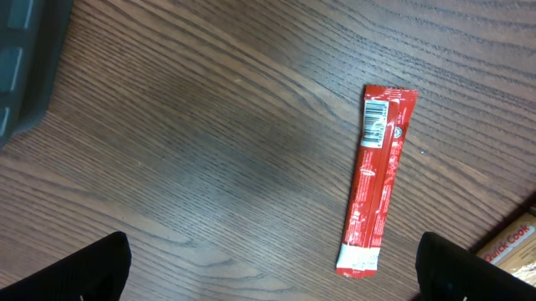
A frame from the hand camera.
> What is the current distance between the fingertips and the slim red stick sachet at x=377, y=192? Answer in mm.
The slim red stick sachet at x=377, y=192 is 138 millimeters away.
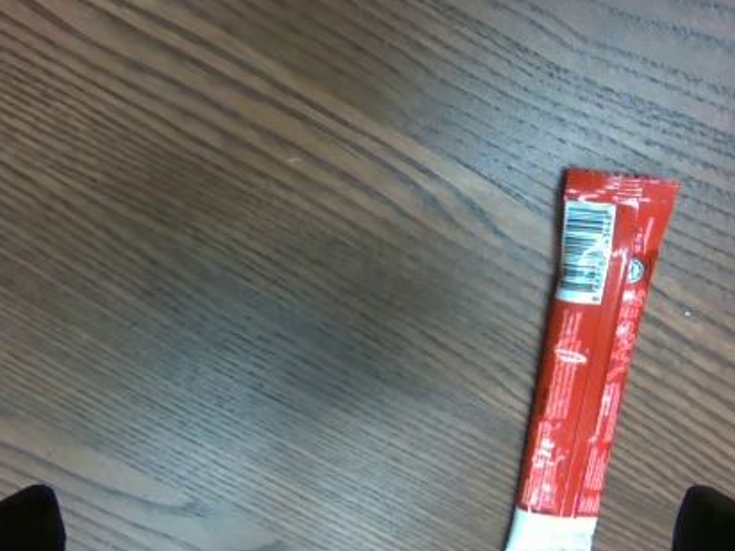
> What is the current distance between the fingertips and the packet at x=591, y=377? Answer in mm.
The packet at x=591, y=377 is 134 millimeters away.
